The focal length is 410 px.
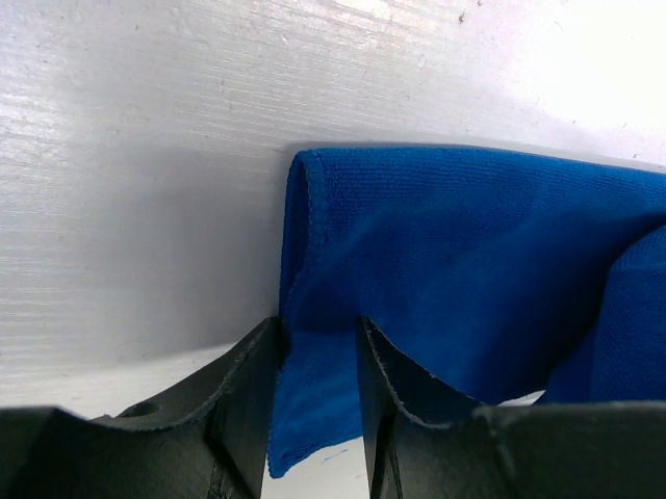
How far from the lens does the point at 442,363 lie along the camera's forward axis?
0.19 meters

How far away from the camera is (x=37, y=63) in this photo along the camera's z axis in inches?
3.34

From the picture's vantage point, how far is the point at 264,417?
0.366ft

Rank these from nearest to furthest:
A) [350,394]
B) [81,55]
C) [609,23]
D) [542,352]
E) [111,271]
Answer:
1. [81,55]
2. [111,271]
3. [609,23]
4. [350,394]
5. [542,352]

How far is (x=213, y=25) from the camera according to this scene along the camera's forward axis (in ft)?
0.31

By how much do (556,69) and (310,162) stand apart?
9.4 cm

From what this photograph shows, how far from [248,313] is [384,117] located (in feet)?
0.26

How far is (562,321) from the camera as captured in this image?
8.07 inches

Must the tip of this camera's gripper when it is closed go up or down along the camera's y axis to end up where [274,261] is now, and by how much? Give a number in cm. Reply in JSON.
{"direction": "up", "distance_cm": 2.2}

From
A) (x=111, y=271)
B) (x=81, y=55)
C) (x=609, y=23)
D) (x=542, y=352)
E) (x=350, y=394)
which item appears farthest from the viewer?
(x=542, y=352)

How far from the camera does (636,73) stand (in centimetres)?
15.2

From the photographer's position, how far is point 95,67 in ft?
0.29

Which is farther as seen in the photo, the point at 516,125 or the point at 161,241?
the point at 516,125

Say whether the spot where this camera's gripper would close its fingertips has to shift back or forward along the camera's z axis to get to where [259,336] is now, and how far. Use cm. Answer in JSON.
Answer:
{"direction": "back", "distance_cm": 3.1}

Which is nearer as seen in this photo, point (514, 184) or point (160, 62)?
point (160, 62)

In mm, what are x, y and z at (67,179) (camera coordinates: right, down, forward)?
(-67, -18, 98)

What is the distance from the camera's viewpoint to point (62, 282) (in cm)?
11.1

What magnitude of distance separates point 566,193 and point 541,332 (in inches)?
3.26

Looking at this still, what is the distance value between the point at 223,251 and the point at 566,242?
5.52 inches

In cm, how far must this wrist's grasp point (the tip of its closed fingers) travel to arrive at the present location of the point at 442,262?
5.1

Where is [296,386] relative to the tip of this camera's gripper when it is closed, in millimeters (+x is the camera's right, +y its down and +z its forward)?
(-9, 28, 12)

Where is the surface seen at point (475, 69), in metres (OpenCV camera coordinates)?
(0.042, -0.057, 0.125)

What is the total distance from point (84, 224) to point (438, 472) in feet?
0.34

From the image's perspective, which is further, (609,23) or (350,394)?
(350,394)

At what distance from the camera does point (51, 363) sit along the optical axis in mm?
123

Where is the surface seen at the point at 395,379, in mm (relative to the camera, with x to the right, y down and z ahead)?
(12, 27, 87)

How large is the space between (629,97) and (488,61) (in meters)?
0.07
